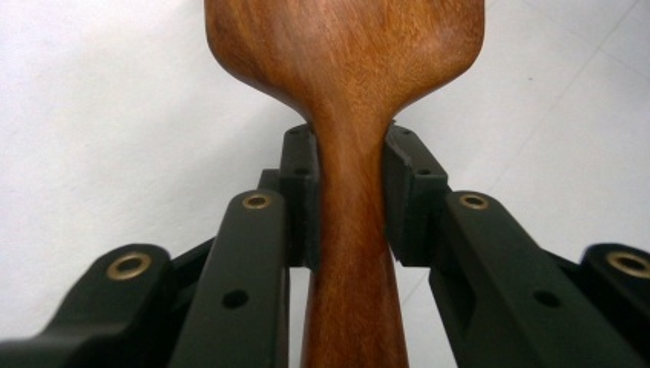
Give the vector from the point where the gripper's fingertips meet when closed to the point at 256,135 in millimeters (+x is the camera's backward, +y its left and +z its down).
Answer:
(-104, 48, -26)

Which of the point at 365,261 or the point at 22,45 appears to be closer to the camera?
the point at 365,261

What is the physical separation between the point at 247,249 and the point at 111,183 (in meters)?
0.17

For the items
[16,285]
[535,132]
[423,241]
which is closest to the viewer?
[423,241]

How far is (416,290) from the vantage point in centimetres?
18.3

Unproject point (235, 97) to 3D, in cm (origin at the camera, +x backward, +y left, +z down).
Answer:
(-22.1, 6.0, -5.8)

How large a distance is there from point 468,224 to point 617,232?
0.21m

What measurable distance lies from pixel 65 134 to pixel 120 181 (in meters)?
0.05

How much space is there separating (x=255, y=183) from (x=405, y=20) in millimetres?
133

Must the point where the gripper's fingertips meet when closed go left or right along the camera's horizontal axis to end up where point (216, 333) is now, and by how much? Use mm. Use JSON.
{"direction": "left", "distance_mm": 20}

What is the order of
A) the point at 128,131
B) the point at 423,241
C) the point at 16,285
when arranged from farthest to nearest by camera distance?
the point at 128,131 > the point at 16,285 > the point at 423,241

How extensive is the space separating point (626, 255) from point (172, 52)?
0.843 ft

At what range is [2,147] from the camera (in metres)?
0.19

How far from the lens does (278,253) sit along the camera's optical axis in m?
0.06

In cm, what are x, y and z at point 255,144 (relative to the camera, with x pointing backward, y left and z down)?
(-20.9, 4.4, -2.5)

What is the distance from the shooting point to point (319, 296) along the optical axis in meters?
0.09

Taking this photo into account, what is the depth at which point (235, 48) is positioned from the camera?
0.286 feet

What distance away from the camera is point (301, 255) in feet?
0.28

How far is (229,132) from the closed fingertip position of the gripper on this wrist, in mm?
125

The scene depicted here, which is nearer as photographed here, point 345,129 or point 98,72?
point 345,129

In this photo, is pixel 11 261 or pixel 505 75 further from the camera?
pixel 505 75

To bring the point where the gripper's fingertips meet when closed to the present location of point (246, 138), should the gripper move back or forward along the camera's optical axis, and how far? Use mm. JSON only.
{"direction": "forward", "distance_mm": 103}

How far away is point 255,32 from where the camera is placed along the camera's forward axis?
86mm

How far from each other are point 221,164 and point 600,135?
10.55 inches

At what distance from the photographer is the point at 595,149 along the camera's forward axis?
9.28 inches

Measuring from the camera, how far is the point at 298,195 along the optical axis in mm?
82

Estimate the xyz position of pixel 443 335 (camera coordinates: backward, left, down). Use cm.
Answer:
(-17.5, -6.3, 8.0)
